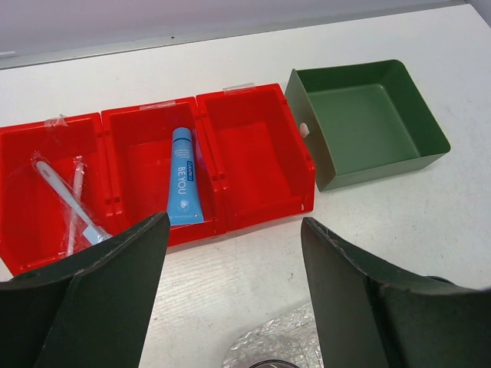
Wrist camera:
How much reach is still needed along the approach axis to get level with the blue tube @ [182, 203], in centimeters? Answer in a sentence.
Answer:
To be level with the blue tube @ [182, 203], the gripper must still advance 13.8 centimeters.
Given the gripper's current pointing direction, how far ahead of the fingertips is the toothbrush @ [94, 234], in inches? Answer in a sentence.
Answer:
The forward offset of the toothbrush @ [94, 234] from the gripper's fingertips along the approach axis is 3.2 inches.
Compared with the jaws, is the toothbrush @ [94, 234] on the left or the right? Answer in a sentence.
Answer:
The side of the gripper that the toothbrush @ [94, 234] is on is the left.
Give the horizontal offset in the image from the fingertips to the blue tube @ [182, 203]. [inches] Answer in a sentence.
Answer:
In the left-right direction, the blue tube @ [182, 203] is displaced from the claw by 2.8 inches left.
